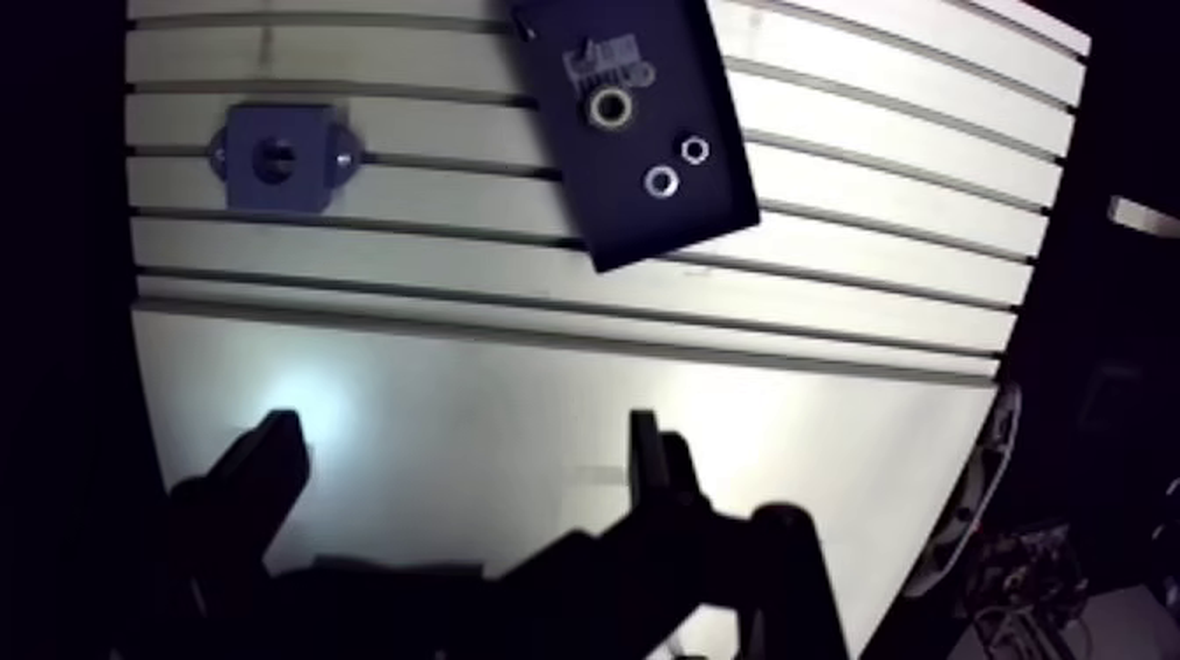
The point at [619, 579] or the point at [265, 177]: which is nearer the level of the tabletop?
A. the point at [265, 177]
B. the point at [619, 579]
A
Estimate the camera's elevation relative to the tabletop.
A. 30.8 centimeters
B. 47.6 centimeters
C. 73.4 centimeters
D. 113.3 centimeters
B
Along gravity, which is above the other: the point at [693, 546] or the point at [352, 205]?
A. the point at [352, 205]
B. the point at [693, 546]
B
